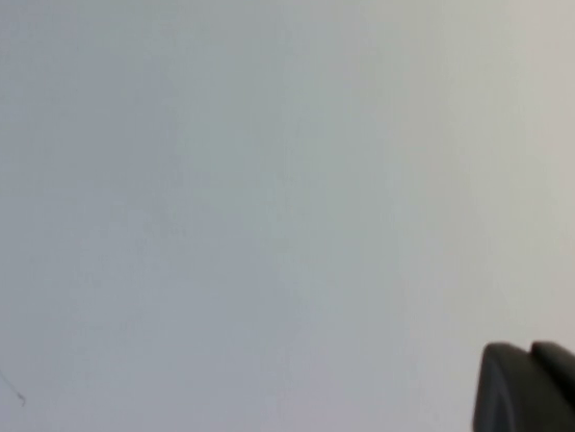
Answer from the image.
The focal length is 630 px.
From the camera, how far is the spot at (163, 342)?

around 46.3cm

What's the distance from my viewpoint to the spot at (570, 263)?

around 43.6cm

How far is the spot at (94, 428) from me, looking through this camera?

around 47.1cm

